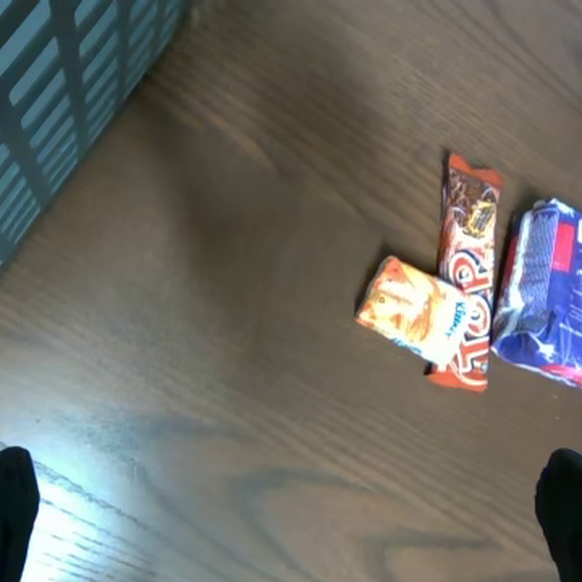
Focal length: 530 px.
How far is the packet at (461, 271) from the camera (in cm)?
40.5
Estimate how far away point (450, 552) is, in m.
0.396
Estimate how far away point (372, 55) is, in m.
0.420
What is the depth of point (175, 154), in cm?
37.1
